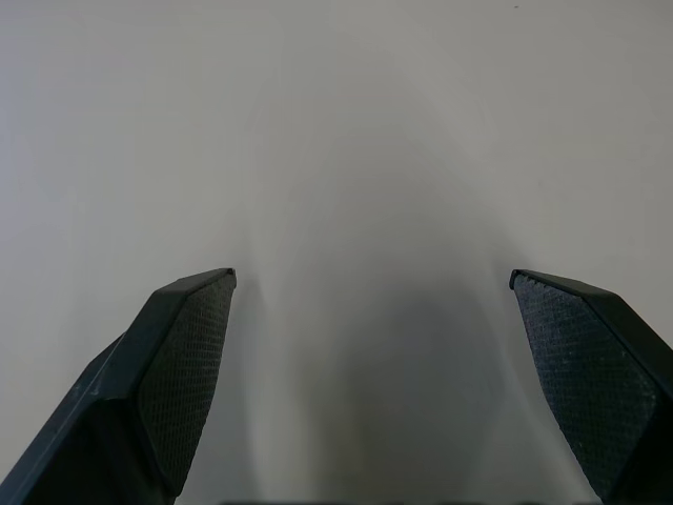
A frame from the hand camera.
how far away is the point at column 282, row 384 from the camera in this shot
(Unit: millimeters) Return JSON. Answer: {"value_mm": 104}
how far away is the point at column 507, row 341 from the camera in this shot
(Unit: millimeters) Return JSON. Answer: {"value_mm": 105}
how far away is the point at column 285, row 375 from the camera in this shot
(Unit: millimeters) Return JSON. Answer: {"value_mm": 105}
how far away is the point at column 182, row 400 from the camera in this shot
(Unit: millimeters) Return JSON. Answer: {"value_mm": 70}
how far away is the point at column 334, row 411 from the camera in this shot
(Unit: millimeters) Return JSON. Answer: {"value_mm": 100}
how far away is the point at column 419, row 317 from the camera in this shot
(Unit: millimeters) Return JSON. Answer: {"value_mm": 110}
